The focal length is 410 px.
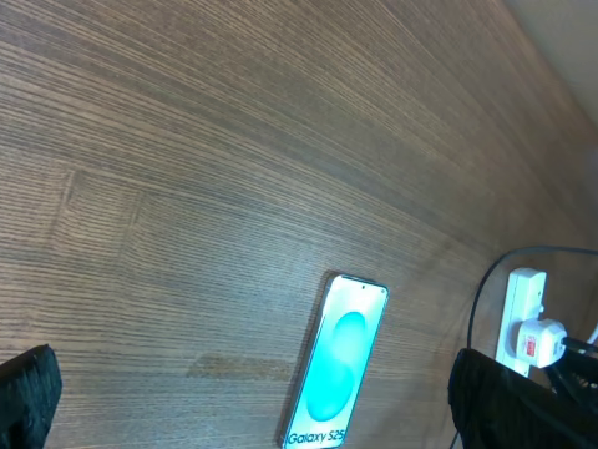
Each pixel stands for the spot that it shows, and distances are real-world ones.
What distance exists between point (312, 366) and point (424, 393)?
7.35 inches

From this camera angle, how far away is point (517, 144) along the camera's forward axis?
479mm

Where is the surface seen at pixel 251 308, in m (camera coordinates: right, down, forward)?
(-0.033, 0.058, 0.275)

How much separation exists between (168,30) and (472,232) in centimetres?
36.3

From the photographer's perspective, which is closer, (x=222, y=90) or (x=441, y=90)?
(x=222, y=90)

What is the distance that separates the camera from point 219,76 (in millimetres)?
234

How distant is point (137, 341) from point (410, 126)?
272 millimetres

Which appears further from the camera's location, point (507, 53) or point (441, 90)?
point (507, 53)

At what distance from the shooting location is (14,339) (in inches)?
7.28

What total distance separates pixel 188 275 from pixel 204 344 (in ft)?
0.162

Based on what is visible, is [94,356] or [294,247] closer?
[94,356]

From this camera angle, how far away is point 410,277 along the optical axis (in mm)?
387

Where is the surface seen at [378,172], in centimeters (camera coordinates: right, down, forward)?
(6.3, -4.2, 33.6)

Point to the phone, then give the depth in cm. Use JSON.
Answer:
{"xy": [341, 362], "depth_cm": 33.1}

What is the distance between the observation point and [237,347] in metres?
0.272

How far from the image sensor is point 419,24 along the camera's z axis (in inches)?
13.39

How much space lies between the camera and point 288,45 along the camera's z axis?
262 millimetres

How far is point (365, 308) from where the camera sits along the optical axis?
1.111 ft
